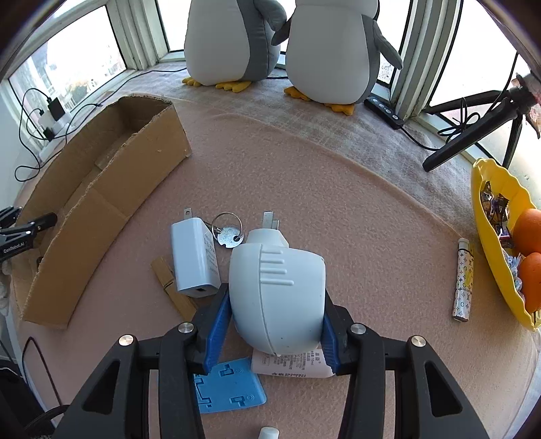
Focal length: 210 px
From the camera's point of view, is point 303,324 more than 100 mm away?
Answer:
no
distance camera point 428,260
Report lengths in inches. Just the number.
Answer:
5.8
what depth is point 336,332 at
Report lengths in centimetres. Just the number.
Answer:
7.4
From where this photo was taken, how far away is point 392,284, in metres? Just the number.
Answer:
0.142
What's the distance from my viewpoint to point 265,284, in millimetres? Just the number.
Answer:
91
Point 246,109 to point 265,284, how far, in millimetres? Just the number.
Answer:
243
